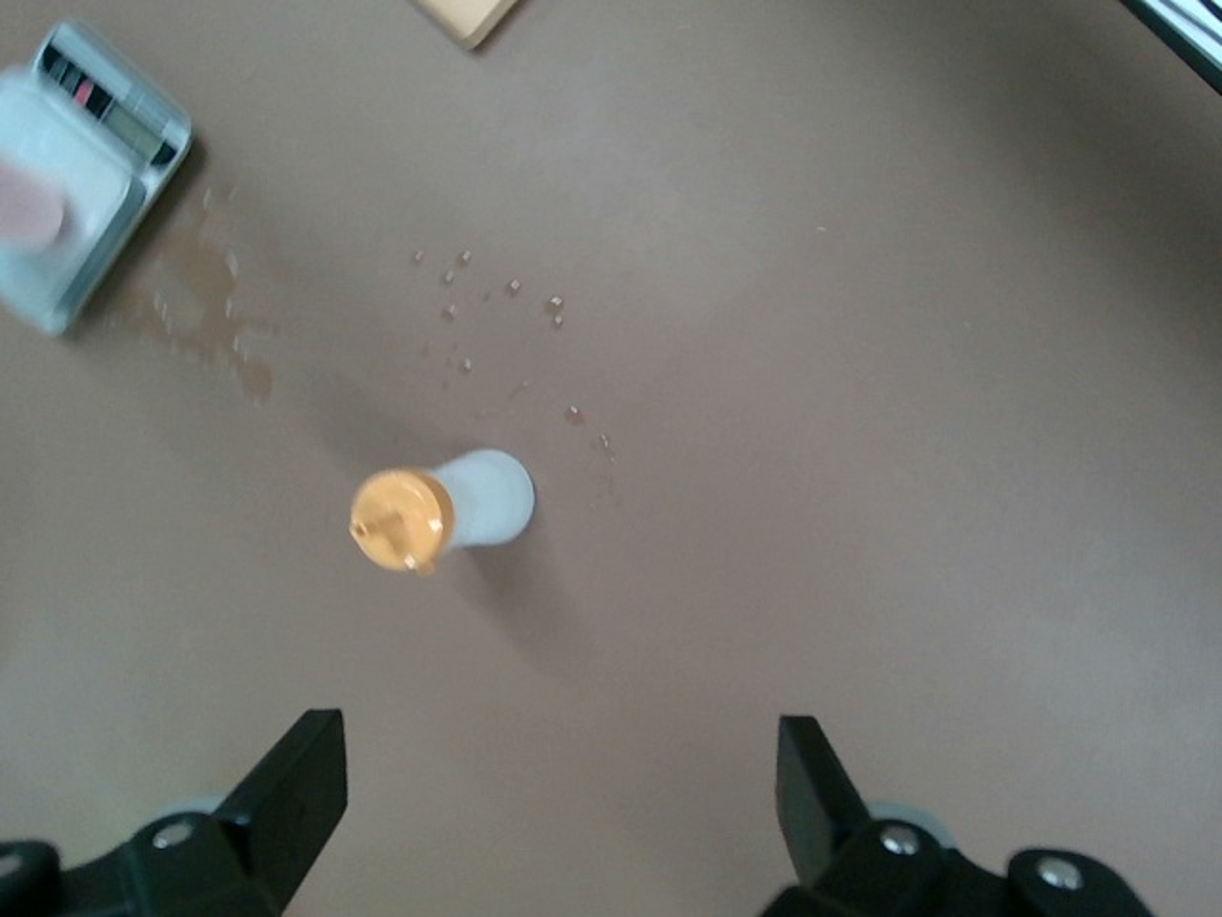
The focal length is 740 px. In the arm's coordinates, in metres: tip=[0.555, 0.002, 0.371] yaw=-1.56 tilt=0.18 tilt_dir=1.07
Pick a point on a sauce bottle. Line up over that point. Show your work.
Sauce bottle: pixel (449, 505)
Spot straight below the gripper: (678, 528)
Error right in the image ~ -0.117 m
Error up in the image ~ 0.030 m
Image right, in the arm's axes = (cos(yaw), sin(yaw)) = (cos(-1.56), sin(-1.56)) = (0.011, -1.000)
Image up, in the arm's axes = (-sin(yaw), cos(yaw)) = (1.000, 0.011)
Move = error right * image right + error up * image up = -0.117 * (0.011, -1.000) + 0.030 * (1.000, 0.011) = (0.029, 0.117) m
Goal = tip + move = (0.555, 0.002) + (0.029, 0.117) = (0.584, 0.119) m
Distance to move = sqrt(0.029**2 + 0.117**2) = 0.121 m
Lined up before moving (within 0.02 m)? 0.121 >= 0.02, so no
